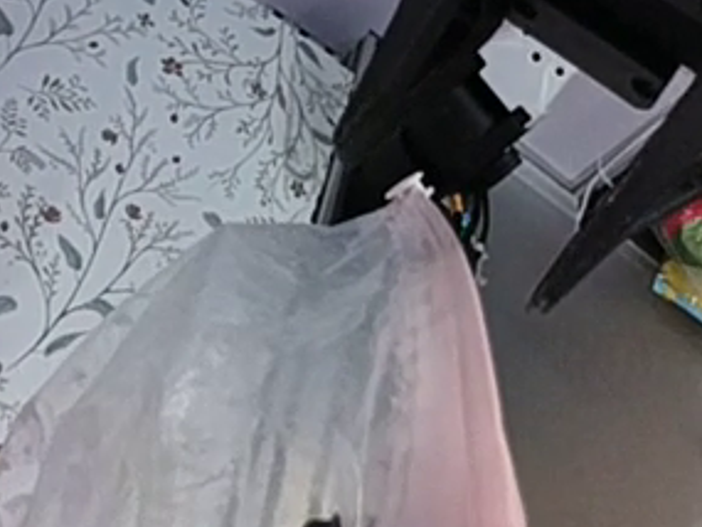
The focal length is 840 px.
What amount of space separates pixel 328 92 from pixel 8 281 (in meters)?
0.36

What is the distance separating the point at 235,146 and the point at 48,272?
0.19 meters

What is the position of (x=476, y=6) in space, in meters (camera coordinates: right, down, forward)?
(0.032, -0.063, 0.200)

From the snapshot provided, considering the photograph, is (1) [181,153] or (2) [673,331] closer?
(1) [181,153]

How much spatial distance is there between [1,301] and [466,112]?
29.5cm

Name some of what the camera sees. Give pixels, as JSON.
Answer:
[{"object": "bag", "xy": [181, 481]}]

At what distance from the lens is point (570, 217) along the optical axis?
855mm

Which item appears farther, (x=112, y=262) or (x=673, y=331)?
(x=673, y=331)

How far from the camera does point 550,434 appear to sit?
64.5cm

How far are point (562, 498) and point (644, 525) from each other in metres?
0.10

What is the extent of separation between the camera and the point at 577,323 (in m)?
0.75

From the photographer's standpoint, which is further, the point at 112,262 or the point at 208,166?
the point at 208,166

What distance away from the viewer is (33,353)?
0.42 m

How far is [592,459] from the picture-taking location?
65.9 centimetres

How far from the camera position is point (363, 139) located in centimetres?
18.8

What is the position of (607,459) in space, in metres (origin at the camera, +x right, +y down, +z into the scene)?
(0.212, 0.168, 0.673)

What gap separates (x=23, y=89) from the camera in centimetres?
49.6

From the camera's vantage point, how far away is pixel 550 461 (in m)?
0.63
